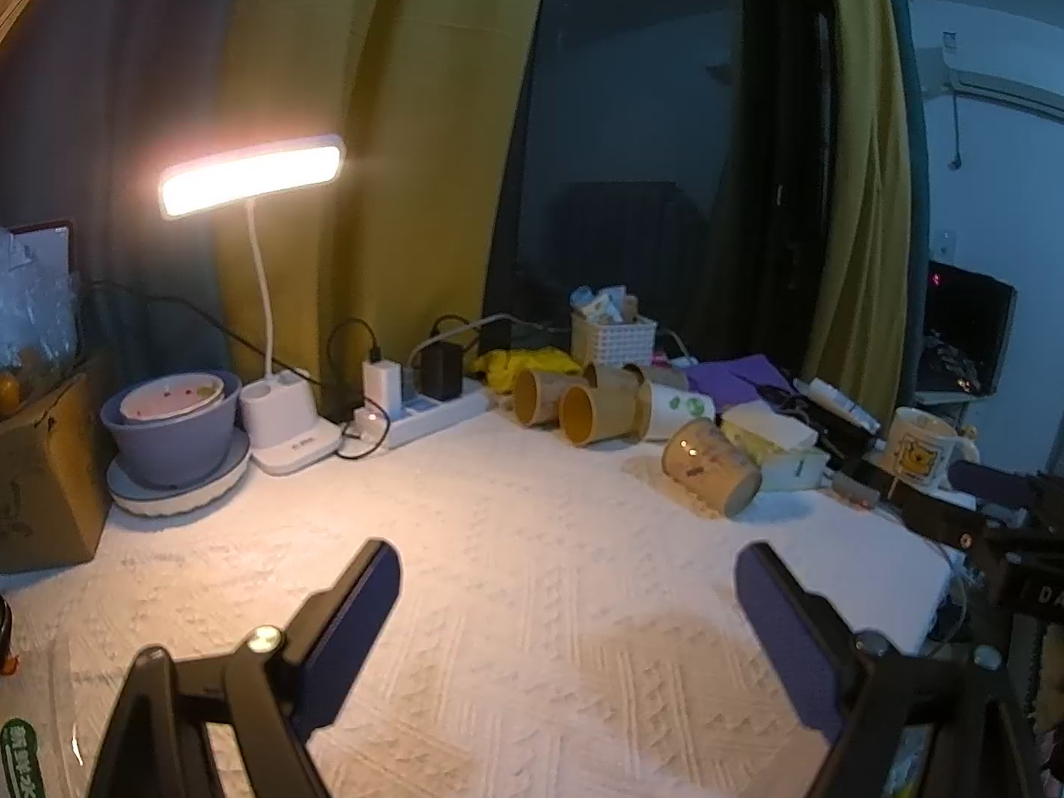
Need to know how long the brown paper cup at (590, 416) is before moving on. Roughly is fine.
It measures roughly 9cm.
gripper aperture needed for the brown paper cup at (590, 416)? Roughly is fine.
Somewhere near 6cm.
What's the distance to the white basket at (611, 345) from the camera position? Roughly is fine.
62cm, roughly.
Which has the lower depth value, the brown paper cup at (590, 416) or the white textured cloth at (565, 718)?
The white textured cloth is in front.
